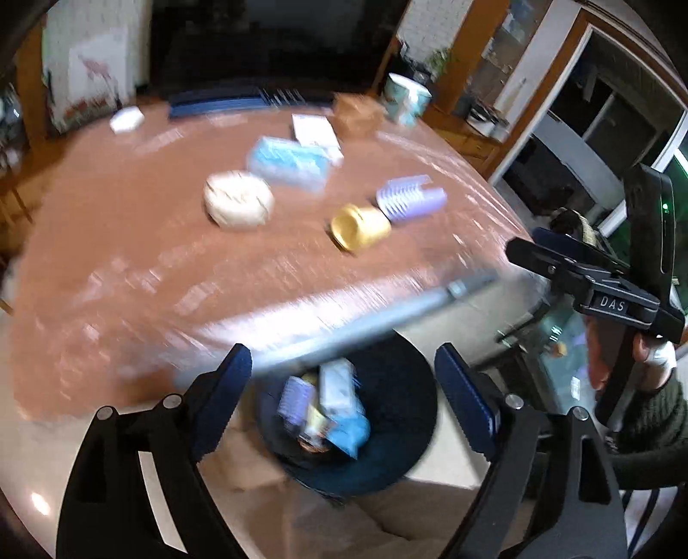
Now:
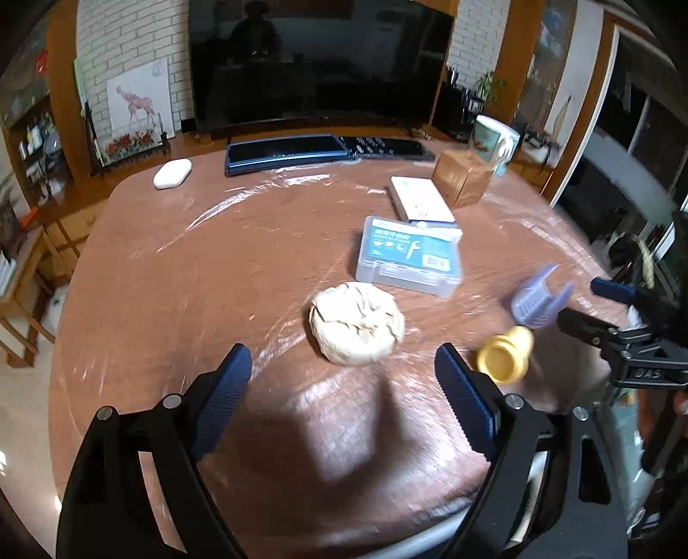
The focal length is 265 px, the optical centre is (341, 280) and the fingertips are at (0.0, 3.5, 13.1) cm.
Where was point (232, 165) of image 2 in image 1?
[174, 112]
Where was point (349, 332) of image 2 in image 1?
[229, 199]
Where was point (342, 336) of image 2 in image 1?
[224, 201]
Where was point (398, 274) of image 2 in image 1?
[277, 173]
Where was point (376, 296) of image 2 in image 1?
[253, 179]
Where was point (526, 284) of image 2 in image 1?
[391, 186]
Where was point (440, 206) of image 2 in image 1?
[329, 136]
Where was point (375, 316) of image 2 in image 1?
[247, 190]
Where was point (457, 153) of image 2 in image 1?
[351, 97]
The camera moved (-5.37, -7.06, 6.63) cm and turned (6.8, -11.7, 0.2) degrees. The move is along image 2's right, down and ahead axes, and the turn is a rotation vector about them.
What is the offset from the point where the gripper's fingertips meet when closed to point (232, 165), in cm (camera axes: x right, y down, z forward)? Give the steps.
In image 1: (174, 112)
Lens distortion: too large to triangulate
Estimated depth ≈ 27.1 cm
Right of the camera ≈ -12.8 cm
Down from the camera ≈ -13.6 cm
From the fingertips = (right, down, depth) - fingertips = (-12.8, -13.6, 27.1) - (0.0, 3.5, 13.1) = (-12.8, -17.1, 14.0) cm
Between the fingers? no
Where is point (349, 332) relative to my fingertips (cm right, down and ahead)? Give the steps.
In image 1: (229, 199)
Lens distortion: too large to triangulate
Estimated depth ≈ 14.9 cm
Right of the camera = (x - centre x) · depth / focal length = (349 - 341) · 14.9 / 265 = 0.4 cm
Down from the camera = (y - centre y) · depth / focal length = (332 - 280) · 14.9 / 265 = 2.9 cm
From the fingertips = (right, down, depth) - fingertips = (0.4, 2.9, 14.9) - (0.0, 3.5, 13.1) = (0.4, -0.6, 1.8) cm
Between the fingers? no
